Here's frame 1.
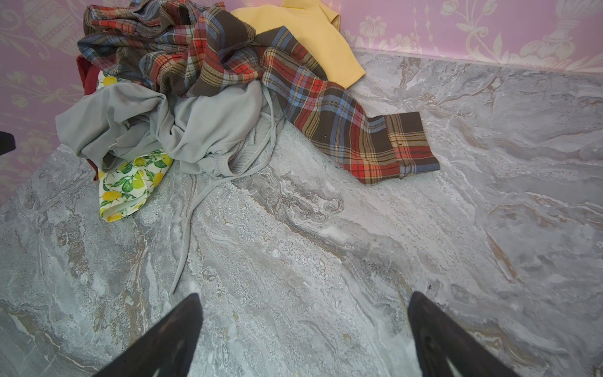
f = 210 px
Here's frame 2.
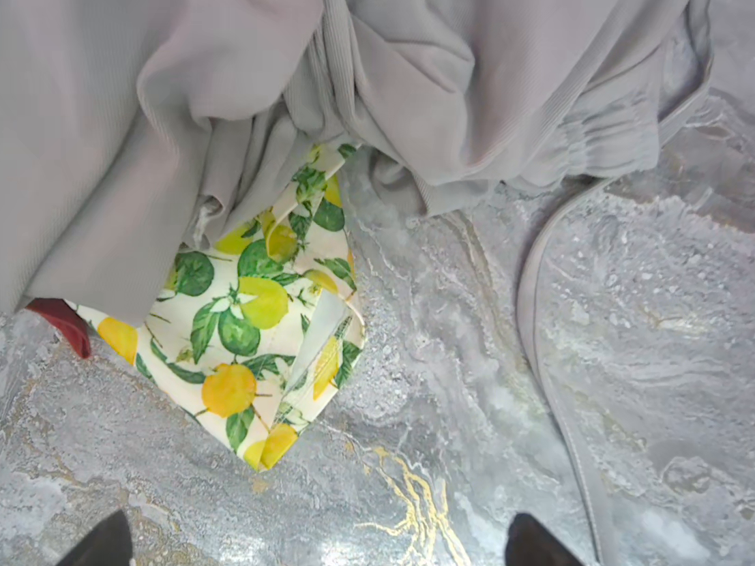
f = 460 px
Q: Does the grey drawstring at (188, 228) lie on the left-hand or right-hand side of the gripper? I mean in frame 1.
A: left
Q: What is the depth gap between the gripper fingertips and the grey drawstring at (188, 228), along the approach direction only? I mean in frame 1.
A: 19.2 centimetres
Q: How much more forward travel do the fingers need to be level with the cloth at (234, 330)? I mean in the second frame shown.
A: 11.9 centimetres
